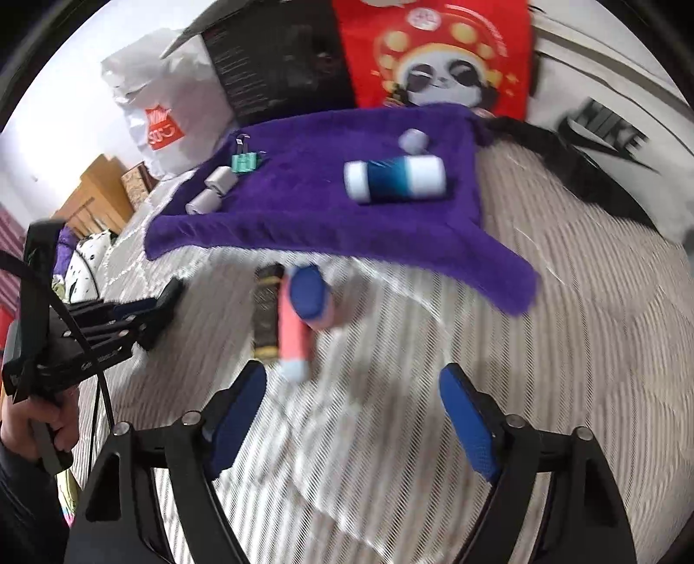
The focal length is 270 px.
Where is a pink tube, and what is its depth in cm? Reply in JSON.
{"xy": [295, 333], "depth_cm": 16.2}
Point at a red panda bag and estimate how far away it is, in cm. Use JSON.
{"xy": [417, 71], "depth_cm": 23.0}
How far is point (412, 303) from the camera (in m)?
0.169
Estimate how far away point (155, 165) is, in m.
0.369
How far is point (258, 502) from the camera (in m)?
0.118
